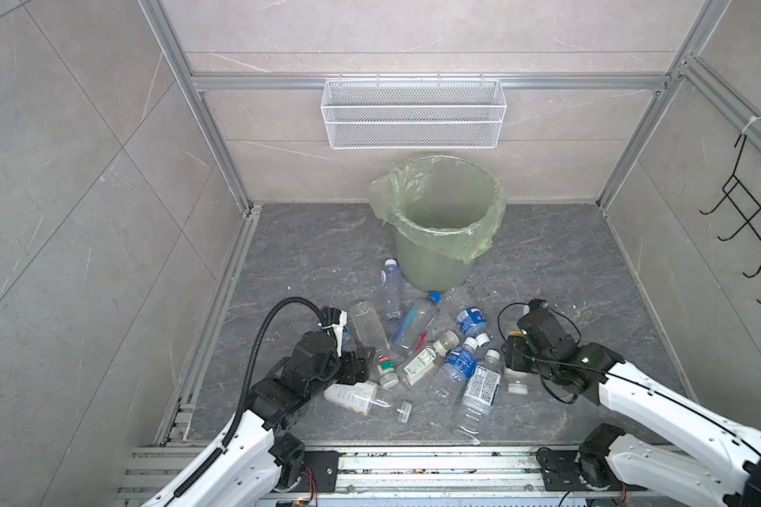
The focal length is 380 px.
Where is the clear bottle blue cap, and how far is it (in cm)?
(417, 316), 95.7 cm
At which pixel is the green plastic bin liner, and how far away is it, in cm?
(441, 200), 98.1 cm
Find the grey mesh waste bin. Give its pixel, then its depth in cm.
(430, 269), 97.1 cm
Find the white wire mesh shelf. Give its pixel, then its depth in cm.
(373, 119), 95.2 cm
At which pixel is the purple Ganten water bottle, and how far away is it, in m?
(392, 281), 1.028 m
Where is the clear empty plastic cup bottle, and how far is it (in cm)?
(369, 321), 96.1 cm
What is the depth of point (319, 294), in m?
1.022
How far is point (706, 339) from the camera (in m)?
0.842
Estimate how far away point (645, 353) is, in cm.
91.6
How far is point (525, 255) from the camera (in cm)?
110.0
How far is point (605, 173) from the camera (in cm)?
118.2
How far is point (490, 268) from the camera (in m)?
1.075
